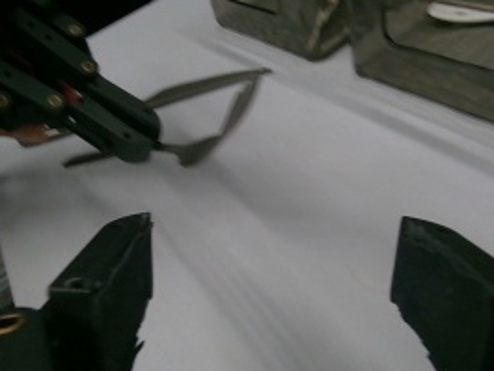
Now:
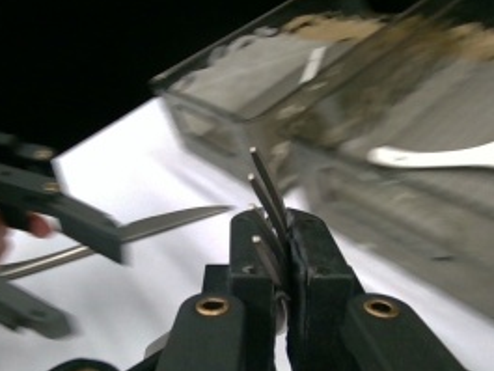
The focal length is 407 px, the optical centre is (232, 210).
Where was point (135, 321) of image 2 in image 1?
[175, 170]
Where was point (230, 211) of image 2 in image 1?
[269, 75]
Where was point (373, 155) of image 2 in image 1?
[430, 9]
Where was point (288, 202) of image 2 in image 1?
[334, 63]
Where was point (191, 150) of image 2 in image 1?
[229, 22]
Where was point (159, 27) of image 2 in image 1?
out of view
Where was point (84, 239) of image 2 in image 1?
moved
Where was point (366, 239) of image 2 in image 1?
[423, 83]
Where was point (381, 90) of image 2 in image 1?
out of view
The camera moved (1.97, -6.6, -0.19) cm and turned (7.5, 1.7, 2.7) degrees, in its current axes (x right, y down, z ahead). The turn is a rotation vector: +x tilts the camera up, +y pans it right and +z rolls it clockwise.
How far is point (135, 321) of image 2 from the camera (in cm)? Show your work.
Match in image 1: (175, 170)
Lens distortion: small
Corrected for the turn = (175, 170) rotated by (-7.5, -1.7, -2.7) degrees = (162, 226)
Disparity in y = 226 - 321 = -95 px
Pixels from centre = 226 - 210 = 16 px
Depth = (focal length * move down - pixels from centre * move ahead) / disparity = (407 * (-6.6) - 16 * (-0.19)) / (-95) = (-2686.2 - (-3.04)) / (-95) = -2683.16 / (-95) = 28.2 cm
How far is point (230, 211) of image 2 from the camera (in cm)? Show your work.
Match in image 1: (269, 75)
Lens distortion: small
Corrected for the turn = (269, 75) rotated by (-7.5, -1.7, -2.7) degrees = (251, 131)
Disparity in y = 131 - 211 = -80 px
Pixels from centre = 131 - 210 = -79 px
Depth = (focal length * move down - pixels from centre * move ahead) / disparity = (407 * (-6.6) - (-79) * (-0.19)) / (-80) = (-2686.2 - 15.01) / (-80) = -2701.21 / (-80) = 33.8 cm
